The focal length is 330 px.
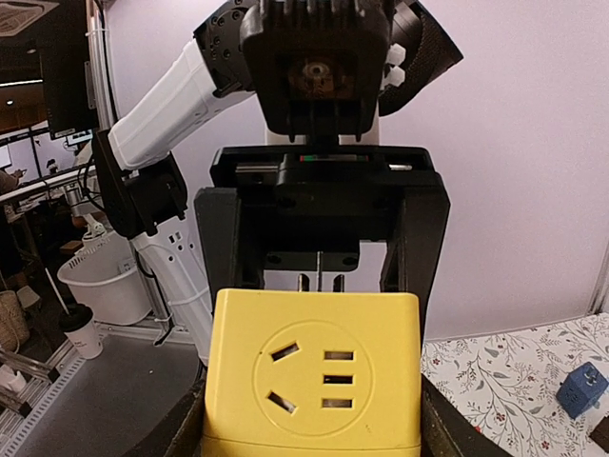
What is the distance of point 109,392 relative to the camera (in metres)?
0.495

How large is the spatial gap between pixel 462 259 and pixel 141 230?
20.88 inches

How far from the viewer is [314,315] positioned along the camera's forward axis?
0.274 feet

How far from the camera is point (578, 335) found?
47.7 cm

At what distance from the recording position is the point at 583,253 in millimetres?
519

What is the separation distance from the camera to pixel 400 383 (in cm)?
7.5

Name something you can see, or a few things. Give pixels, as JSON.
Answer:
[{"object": "blue cube", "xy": [583, 388]}]

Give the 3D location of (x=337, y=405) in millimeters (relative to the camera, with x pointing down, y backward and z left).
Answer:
(46, -75, -8)

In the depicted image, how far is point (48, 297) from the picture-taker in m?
2.123

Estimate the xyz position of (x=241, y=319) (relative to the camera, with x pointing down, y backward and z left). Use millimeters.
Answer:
(25, -84, 18)

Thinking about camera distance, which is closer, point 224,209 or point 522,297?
point 224,209

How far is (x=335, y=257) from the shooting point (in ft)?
0.527

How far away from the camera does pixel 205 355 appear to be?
0.384m

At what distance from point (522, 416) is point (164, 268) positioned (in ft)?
1.840

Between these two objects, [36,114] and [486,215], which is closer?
[486,215]

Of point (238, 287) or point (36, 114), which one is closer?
point (238, 287)

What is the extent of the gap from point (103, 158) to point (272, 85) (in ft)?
1.051

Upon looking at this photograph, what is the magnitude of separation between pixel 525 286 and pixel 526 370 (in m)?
0.187
